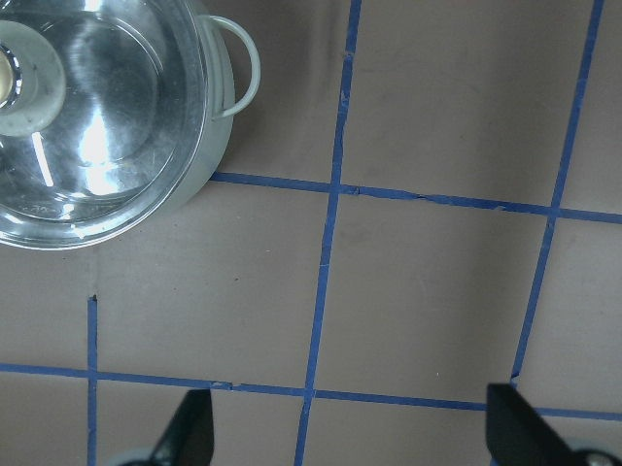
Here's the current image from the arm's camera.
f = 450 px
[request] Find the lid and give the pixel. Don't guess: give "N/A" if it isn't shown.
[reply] [108, 126]
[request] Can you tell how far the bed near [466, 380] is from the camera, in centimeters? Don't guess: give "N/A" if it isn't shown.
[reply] N/A
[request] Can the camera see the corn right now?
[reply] no
